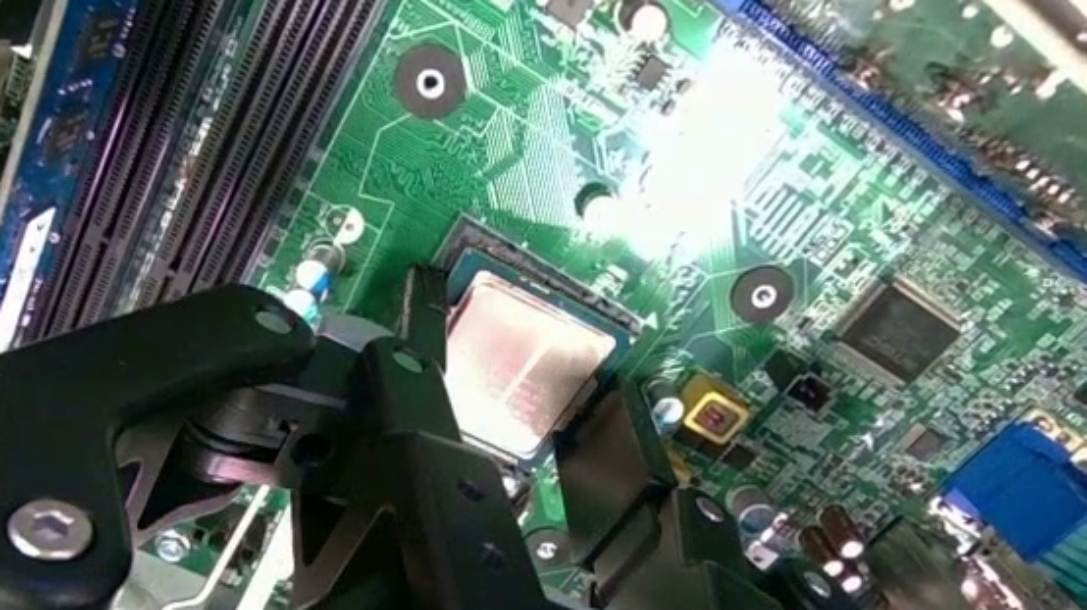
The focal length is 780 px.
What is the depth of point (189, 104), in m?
0.13
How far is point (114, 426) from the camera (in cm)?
8.0
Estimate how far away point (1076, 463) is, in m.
0.17
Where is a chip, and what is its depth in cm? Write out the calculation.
Position in the image: (897, 330)
Opposite edges: (874, 365), (925, 298)
Span in the image = √((925 - 874)² + (365 - 298)²) = 84 px
Real span ≈ 1.6 cm
Depth = focal length × real span / span in the image = 780 × 1.6 / 84 = 14.9 cm
